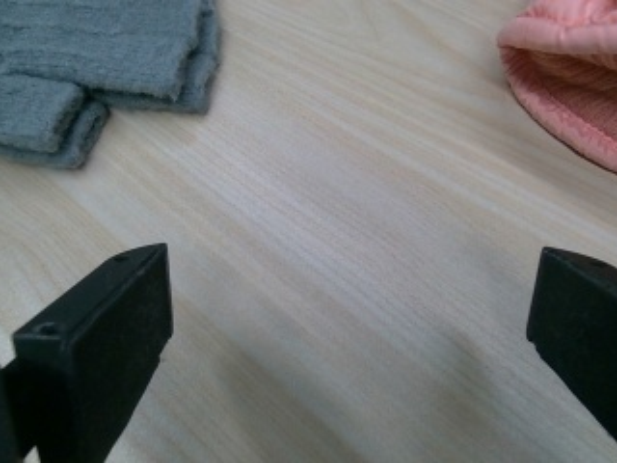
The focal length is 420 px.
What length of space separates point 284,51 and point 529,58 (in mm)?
91

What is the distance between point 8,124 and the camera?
13.9cm

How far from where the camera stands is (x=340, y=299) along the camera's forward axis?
0.123 m

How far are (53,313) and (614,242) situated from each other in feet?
0.493

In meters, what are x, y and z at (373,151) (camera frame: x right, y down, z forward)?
(0.023, -0.028, 0.146)

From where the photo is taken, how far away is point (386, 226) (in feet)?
0.437

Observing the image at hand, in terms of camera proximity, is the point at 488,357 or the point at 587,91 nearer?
the point at 488,357

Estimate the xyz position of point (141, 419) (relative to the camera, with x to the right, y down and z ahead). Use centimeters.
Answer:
(-4.4, 4.9, 10.8)

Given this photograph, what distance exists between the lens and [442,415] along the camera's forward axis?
0.108 meters

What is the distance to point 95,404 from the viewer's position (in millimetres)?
62

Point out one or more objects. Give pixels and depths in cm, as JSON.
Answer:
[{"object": "grey glove", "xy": [64, 66], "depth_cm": 14.7}]

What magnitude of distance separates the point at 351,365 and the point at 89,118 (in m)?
0.122

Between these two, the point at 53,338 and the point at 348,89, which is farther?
the point at 348,89

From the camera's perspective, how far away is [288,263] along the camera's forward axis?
0.128 m

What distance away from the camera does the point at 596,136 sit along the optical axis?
5.57 inches

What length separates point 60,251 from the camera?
0.130 metres

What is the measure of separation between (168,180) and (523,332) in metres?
0.120

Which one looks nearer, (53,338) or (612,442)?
(53,338)
